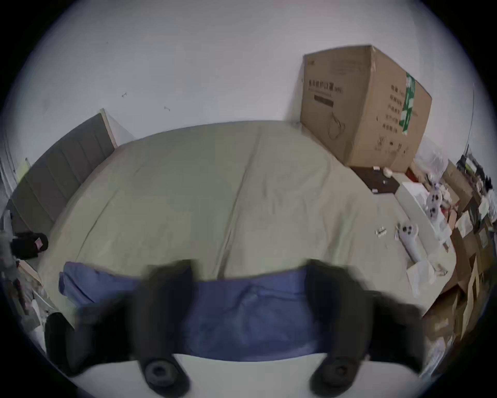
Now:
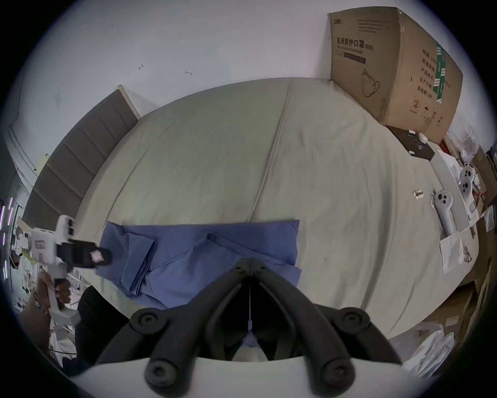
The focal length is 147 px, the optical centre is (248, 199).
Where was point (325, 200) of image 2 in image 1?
[284, 253]
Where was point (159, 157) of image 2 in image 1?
[130, 198]
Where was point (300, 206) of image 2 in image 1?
[260, 259]
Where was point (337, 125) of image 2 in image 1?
[300, 173]
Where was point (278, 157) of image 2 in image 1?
[241, 210]
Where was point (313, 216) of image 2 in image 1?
[272, 268]
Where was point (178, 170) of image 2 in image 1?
[147, 216]
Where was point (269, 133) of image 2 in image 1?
[234, 184]
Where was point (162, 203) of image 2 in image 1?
[132, 248]
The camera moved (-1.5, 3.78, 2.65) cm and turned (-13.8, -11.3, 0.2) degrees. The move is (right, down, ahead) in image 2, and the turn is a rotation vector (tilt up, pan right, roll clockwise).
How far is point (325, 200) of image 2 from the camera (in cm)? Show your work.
Match in image 1: (284, 253)
Lens distortion: too large to triangulate
Depth: about 24.7 cm
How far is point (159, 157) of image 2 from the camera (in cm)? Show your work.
Match in image 1: (130, 198)
Lens distortion: too large to triangulate
Depth: about 43.0 cm
